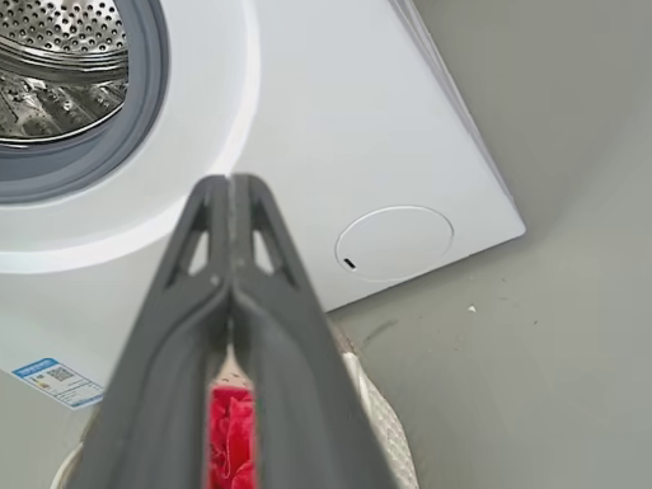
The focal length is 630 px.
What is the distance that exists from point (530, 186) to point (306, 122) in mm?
317

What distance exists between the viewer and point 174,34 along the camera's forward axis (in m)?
0.465

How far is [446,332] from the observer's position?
26.92 inches

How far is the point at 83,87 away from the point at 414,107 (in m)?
0.540

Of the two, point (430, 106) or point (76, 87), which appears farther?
point (76, 87)

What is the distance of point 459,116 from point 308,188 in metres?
0.143

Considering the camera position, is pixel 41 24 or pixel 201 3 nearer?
pixel 201 3

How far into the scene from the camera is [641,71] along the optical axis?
74.0 centimetres

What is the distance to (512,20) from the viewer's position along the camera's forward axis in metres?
0.896

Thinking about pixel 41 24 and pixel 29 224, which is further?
pixel 41 24

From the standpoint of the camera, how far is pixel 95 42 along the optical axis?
849 millimetres

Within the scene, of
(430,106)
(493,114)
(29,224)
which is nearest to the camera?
(430,106)

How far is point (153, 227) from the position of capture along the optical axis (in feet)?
1.988

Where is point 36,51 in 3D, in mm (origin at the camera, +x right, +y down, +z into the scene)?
(-425, -281, 850)

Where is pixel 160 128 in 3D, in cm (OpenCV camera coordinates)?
(-14.4, -10.0, 53.0)

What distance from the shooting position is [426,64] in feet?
1.625

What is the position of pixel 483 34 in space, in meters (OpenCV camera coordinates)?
(0.221, -0.298, 0.912)

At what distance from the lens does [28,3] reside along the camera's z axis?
2.611 ft

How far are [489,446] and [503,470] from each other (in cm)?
2.3

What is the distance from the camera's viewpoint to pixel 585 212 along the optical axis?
0.681 metres

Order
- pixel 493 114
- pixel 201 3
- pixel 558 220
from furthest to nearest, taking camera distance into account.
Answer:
pixel 493 114 > pixel 558 220 > pixel 201 3

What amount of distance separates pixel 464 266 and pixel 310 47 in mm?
336

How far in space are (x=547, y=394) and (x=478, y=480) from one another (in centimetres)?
9.5
